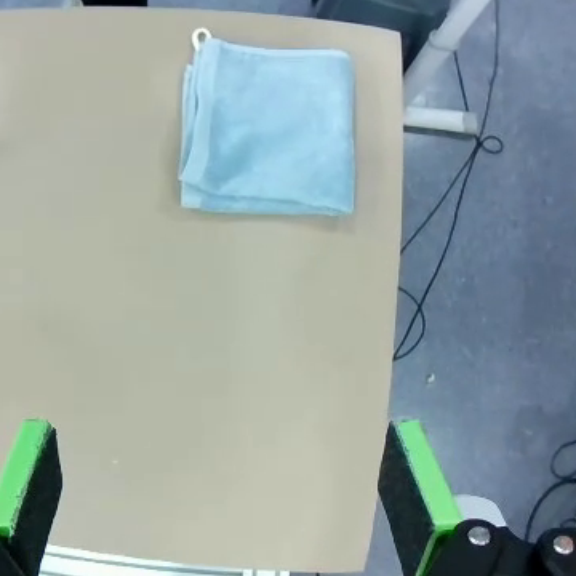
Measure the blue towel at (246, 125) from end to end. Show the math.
Physical size ~ 17.3 cm
Edge pixels: (183, 123), (352, 130)
Size in the image = sqrt((352 - 183)**2 + (130 - 123)**2) = 169 px
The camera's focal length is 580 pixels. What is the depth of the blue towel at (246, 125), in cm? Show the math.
Distance = focal length * physical size / size in the image = 580 * 17.3 / 169 = 59.4 cm
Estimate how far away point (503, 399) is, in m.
1.42
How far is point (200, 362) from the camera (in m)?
0.57
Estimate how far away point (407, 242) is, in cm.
146.5
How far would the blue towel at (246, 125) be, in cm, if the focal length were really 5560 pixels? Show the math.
Distance = focal length * physical size / size in the image = 5560 * 17.3 / 169 = 569.2 cm
